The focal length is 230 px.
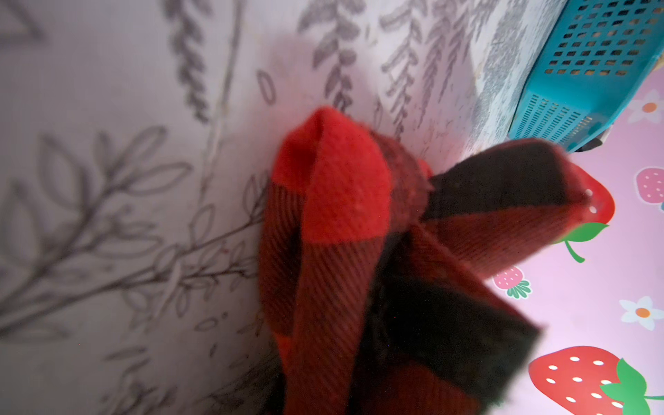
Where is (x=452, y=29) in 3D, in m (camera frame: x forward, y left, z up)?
(0.079, -0.044, 0.059)

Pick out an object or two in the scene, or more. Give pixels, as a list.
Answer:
- shirt [341,201]

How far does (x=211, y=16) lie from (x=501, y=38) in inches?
6.56

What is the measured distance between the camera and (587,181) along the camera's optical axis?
1.642ft

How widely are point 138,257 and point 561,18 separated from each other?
0.501 meters

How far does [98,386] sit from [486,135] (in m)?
0.314

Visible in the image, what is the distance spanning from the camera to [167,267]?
38 millimetres

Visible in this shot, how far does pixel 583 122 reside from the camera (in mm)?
323

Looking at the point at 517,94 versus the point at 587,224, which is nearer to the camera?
the point at 517,94

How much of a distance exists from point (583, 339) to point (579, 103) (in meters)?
0.526

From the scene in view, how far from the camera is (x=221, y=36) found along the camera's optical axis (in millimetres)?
31

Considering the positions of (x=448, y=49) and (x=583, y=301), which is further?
(x=583, y=301)

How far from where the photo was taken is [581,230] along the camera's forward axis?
1.683 ft

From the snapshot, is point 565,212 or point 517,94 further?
point 517,94

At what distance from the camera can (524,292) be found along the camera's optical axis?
575 mm

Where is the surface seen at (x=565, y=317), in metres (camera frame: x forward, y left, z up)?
(0.538, -0.565, -0.219)

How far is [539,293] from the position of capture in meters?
0.560

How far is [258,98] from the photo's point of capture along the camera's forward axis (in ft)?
0.124
